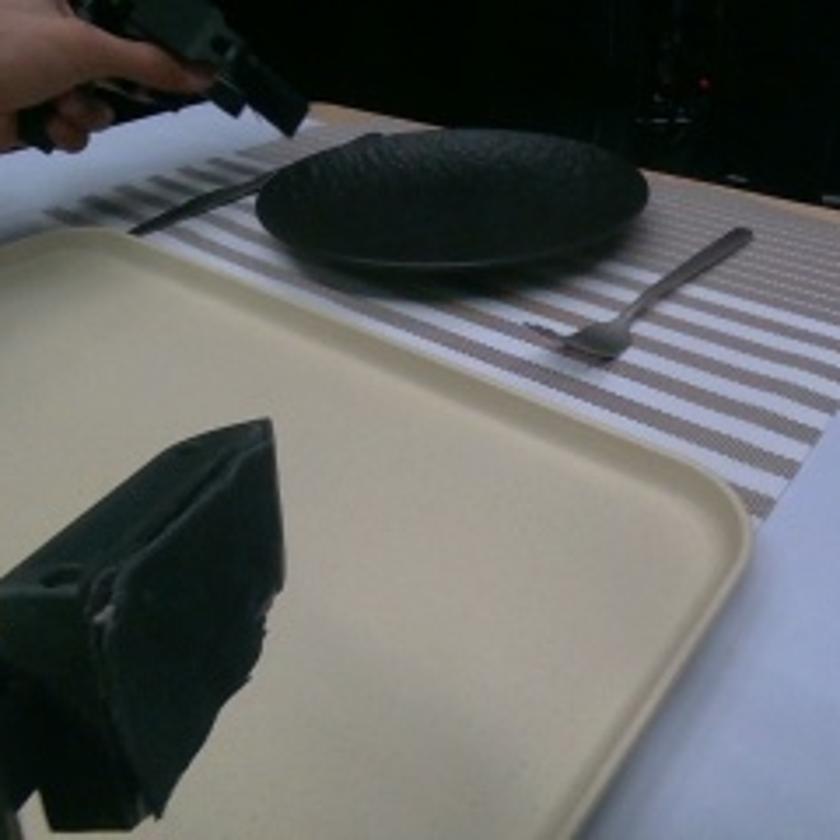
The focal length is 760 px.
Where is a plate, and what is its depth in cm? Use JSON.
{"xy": [456, 190], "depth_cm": 44.4}
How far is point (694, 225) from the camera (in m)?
0.43
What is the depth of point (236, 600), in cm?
7.9
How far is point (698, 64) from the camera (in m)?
1.89
